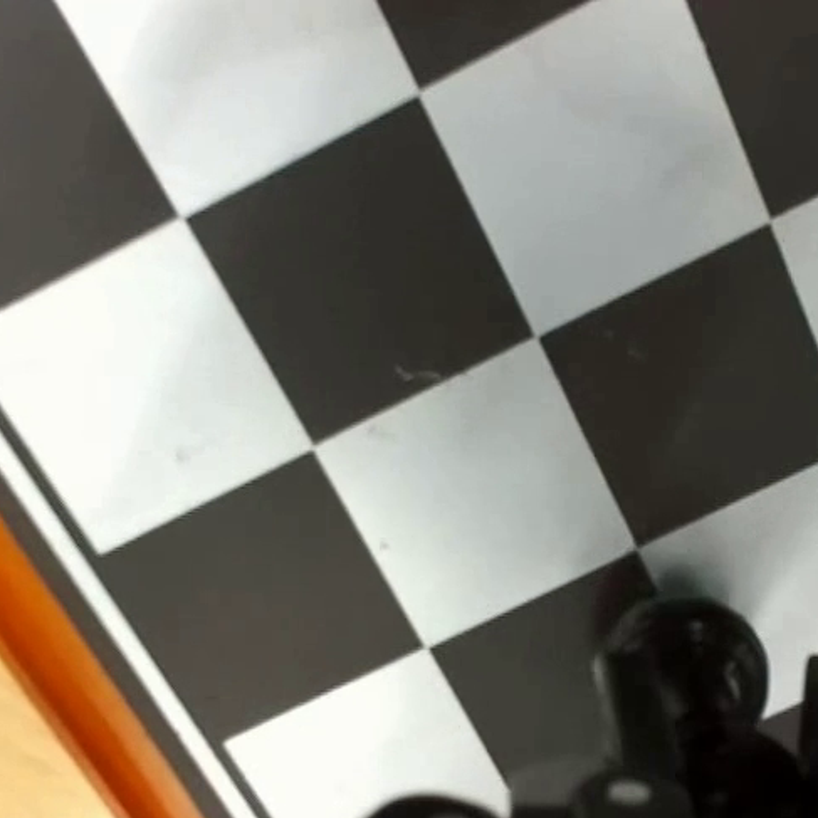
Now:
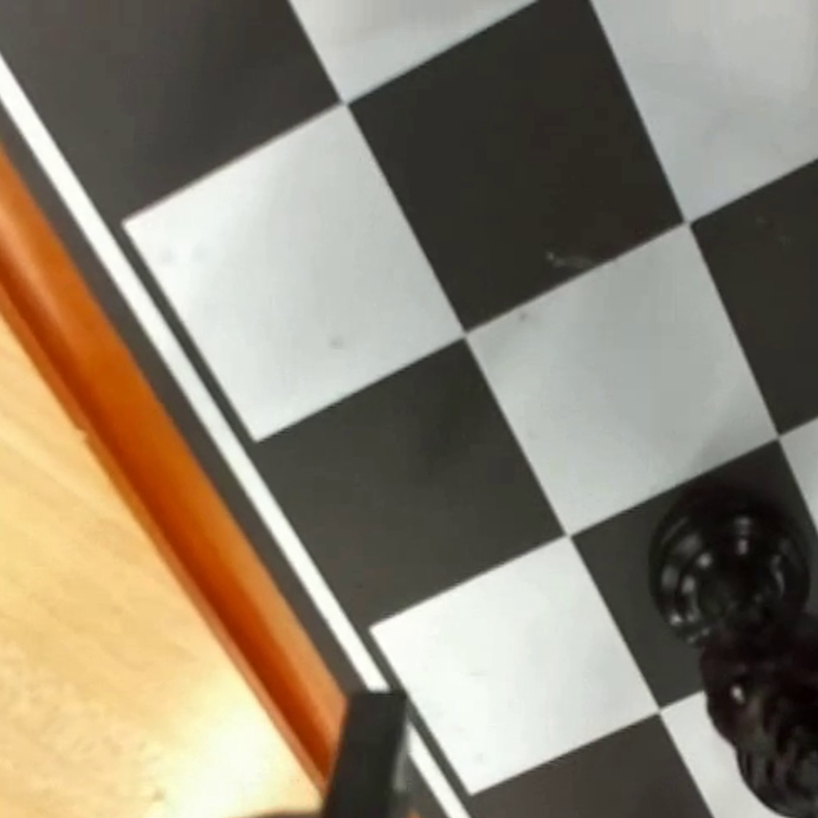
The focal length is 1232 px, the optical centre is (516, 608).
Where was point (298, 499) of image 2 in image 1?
[144, 612]
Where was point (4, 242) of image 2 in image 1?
out of view
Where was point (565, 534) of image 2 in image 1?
[423, 647]
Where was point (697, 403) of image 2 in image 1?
[554, 516]
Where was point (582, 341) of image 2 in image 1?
[433, 454]
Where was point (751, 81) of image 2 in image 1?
[595, 199]
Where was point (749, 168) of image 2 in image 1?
[598, 284]
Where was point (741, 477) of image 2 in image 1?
[601, 589]
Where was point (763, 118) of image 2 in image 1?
[609, 235]
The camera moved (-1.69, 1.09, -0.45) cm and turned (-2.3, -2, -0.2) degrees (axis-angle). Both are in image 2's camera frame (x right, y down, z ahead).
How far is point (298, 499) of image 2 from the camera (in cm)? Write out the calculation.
Same point in image 1: (144, 612)
Lens distortion: small
Without the rotation = (144, 612) rotated by (2.3, 2, 0.2) degrees = (190, 562)
Parallax in x = 190 − 298 = -108 px
Pixels from centre = 190 − 516 = -326 px
Depth = (focal length × move right − pixels from centre × move ahead) / parallax = (1232 × (-1.69) − (-326) × (-0.45)) / (-108) = (-2082.08 − 146.7) / (-108) = -2228.78 / (-108) = 20.6 cm
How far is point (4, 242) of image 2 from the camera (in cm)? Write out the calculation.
Same point in image 1: out of view, so can't triangulate
Depth by eye ≈ 20.1 cm
